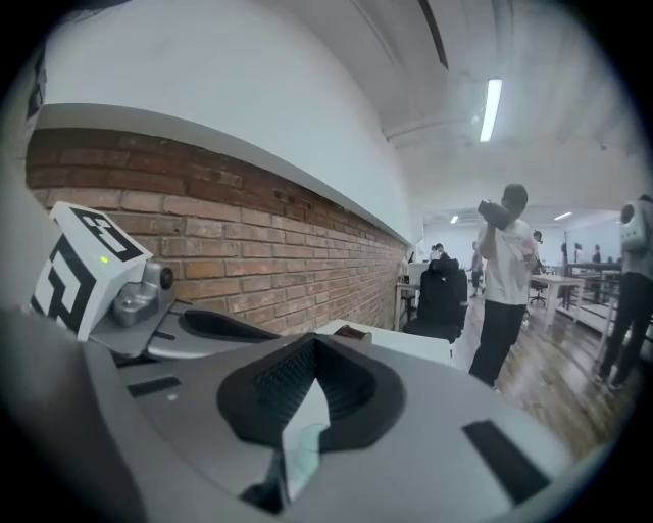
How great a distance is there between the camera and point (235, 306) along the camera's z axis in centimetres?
44.6

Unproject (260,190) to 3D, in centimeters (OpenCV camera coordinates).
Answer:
(-22.0, -26.2, 51.7)

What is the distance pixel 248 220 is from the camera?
0.49 m

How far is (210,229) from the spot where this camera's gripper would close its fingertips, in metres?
0.45

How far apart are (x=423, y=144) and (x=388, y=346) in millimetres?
2968

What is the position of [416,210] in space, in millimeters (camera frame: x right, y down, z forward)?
(1899, -1002, 2667)

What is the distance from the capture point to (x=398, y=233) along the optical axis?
165.3cm

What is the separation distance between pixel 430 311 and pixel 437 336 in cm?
37.2

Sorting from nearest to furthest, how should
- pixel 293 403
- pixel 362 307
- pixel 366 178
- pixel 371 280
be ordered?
pixel 293 403
pixel 366 178
pixel 362 307
pixel 371 280

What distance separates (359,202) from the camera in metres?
0.85

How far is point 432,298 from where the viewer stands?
1408 mm

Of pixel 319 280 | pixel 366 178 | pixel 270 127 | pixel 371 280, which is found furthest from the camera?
pixel 371 280

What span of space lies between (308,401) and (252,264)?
44.4 centimetres

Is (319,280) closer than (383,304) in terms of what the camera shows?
Yes

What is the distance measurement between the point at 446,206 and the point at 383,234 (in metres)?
1.96

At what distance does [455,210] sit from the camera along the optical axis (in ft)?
7.50

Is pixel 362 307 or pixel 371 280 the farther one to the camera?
pixel 371 280

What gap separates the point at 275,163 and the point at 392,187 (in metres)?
1.53

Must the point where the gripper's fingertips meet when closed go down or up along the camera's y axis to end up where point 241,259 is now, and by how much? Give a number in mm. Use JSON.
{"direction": "up", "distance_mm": 59}

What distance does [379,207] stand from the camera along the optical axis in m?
1.11

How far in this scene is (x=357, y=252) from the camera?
43.24 inches

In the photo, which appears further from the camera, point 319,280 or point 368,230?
point 368,230

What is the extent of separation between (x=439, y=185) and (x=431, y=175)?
9.96 inches

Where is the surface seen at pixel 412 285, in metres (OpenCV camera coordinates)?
(1.192, 0.308, 1.804)

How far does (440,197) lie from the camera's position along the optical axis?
234.8 cm

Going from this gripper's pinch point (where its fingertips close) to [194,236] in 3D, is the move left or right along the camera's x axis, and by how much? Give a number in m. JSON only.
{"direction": "left", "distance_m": 0.344}

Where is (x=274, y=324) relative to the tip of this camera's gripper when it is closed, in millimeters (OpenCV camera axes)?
(-169, 190, 453)
